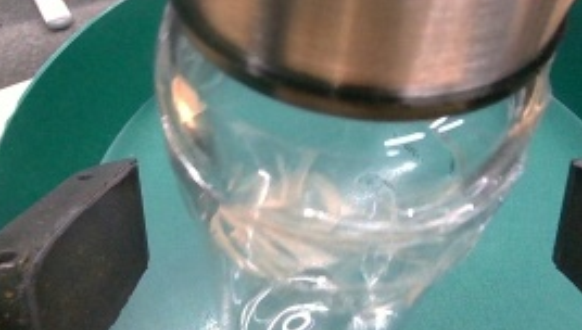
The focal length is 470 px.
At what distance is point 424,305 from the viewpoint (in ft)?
0.656

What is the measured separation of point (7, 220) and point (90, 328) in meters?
0.100

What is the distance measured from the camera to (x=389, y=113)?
0.163ft

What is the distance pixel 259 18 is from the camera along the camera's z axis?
4.6 centimetres

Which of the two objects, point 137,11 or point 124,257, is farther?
point 137,11

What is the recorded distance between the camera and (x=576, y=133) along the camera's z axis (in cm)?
25.0

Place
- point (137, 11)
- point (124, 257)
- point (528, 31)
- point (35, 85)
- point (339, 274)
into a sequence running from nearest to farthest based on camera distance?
point (528, 31)
point (339, 274)
point (124, 257)
point (35, 85)
point (137, 11)

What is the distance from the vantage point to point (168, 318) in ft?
0.645

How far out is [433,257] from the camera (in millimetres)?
70

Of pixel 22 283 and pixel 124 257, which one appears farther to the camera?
pixel 124 257

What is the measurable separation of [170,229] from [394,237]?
0.174 m

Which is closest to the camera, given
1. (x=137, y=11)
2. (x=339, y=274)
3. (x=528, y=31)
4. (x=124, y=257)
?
(x=528, y=31)

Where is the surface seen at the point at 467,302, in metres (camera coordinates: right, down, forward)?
(0.075, 0.059, 0.200)

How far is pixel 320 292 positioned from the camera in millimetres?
76

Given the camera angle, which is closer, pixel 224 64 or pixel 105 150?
pixel 224 64

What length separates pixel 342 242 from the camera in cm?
6.1

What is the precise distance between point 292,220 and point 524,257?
0.187 m

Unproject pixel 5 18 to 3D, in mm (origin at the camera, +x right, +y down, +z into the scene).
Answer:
(-823, -424, 1363)

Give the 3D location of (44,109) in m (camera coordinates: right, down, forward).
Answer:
(-0.099, -0.022, 0.191)

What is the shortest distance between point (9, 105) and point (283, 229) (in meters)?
0.296

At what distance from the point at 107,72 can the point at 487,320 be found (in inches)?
7.99

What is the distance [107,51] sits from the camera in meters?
0.221

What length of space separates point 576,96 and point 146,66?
232mm
